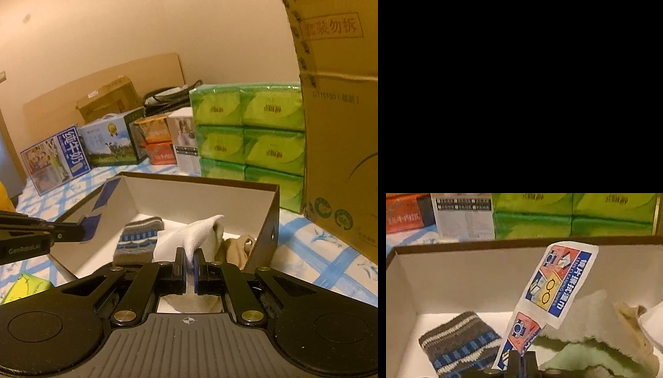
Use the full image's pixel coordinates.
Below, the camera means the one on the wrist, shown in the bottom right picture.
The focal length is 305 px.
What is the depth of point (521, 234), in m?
0.508
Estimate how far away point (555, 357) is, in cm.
33.5
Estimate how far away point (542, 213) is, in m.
0.480
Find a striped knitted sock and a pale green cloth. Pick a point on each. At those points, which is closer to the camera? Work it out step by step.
Striped knitted sock: at (459, 343), depth: about 35.6 cm
Pale green cloth: at (591, 355), depth: about 30.0 cm
Compare the depths: 30.0 < 35.6
Closer: pale green cloth
